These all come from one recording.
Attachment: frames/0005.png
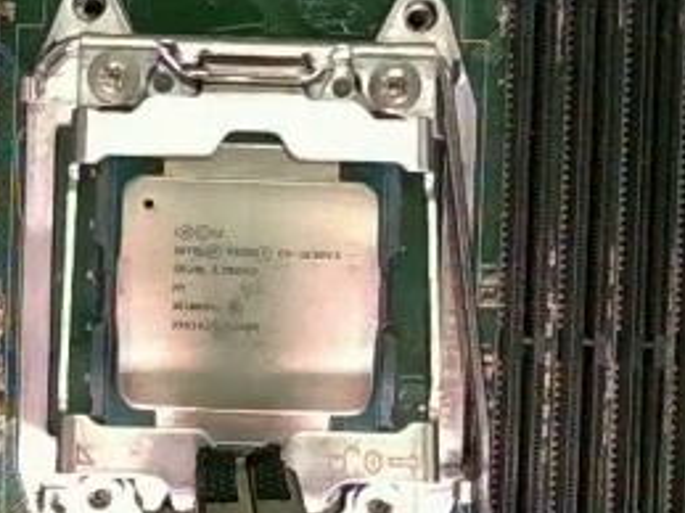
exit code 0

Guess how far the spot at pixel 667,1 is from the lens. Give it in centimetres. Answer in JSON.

{"answer_cm": 18.1}

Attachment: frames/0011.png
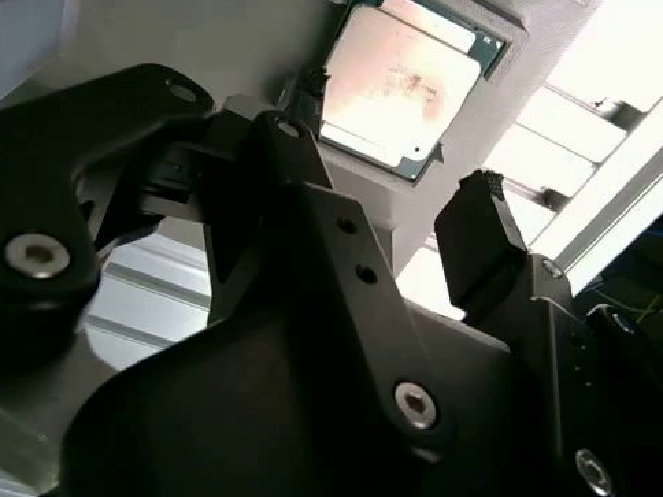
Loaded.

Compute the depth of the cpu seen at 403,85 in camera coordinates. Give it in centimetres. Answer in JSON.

{"answer_cm": 16.2}

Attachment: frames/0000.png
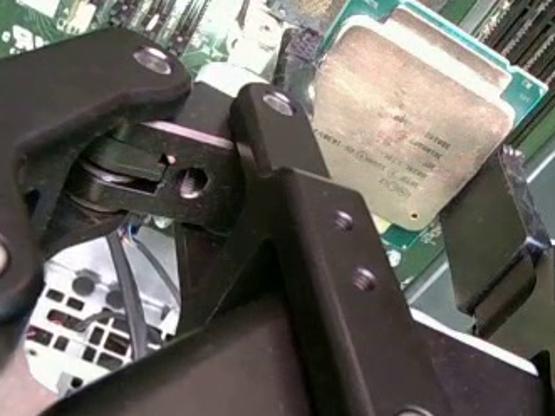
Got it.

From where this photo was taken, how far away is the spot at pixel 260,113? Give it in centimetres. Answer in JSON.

{"answer_cm": 11.1}

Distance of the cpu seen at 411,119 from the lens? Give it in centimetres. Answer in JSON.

{"answer_cm": 14.4}

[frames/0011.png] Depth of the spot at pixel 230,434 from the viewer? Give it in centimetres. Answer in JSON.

{"answer_cm": 6.3}

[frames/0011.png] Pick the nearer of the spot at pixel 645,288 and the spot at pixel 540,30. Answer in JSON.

{"answer": "spot at pixel 540,30"}

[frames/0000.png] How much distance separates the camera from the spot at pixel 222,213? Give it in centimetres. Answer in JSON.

{"answer_cm": 11.5}

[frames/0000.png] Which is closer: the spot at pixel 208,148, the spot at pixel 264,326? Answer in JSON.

{"answer": "spot at pixel 264,326"}

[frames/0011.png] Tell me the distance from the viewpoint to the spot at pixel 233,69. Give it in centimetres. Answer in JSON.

{"answer_cm": 17.8}

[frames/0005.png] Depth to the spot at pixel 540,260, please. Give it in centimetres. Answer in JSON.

{"answer_cm": 18.7}

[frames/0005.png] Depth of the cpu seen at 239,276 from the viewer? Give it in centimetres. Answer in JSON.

{"answer_cm": 17.4}

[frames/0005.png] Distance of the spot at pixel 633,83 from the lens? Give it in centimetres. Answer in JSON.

{"answer_cm": 18.4}

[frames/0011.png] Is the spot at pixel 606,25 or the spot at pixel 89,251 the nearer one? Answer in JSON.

{"answer": "spot at pixel 89,251"}

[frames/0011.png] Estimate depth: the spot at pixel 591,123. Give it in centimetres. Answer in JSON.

{"answer_cm": 18.9}

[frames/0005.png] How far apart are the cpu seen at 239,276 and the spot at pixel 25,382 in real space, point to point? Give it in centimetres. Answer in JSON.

{"answer_cm": 4.2}

